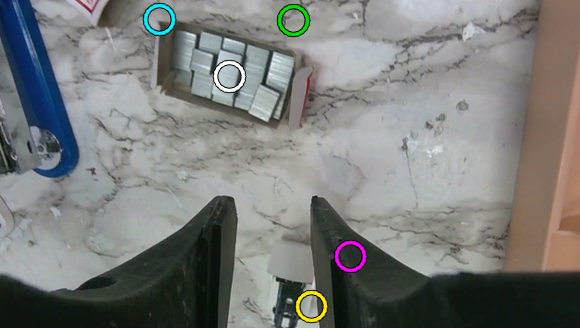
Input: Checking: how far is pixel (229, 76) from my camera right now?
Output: 20.9 cm.
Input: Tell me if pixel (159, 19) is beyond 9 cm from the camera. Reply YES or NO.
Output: YES.
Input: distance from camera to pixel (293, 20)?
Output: 20.6 cm.
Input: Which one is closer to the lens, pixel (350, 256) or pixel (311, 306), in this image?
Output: Pixel (350, 256).
